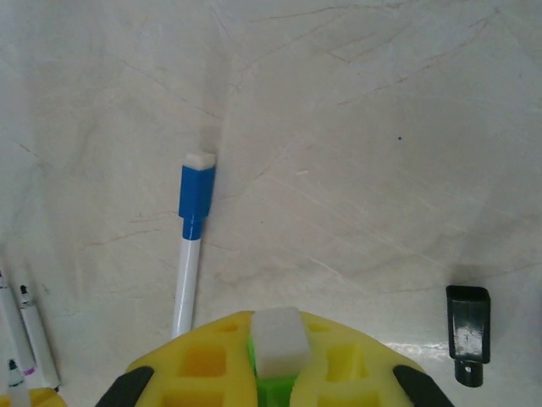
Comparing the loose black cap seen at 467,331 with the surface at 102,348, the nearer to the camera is the loose black cap seen at 467,331.
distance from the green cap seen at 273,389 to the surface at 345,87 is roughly 4.0 in
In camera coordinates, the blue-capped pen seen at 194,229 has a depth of 6.1 in.
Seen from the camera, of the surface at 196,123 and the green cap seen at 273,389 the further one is the surface at 196,123.
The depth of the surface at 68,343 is 9.5 in.
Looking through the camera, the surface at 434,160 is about 4.5 in away.
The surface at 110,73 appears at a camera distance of 6.6 in.
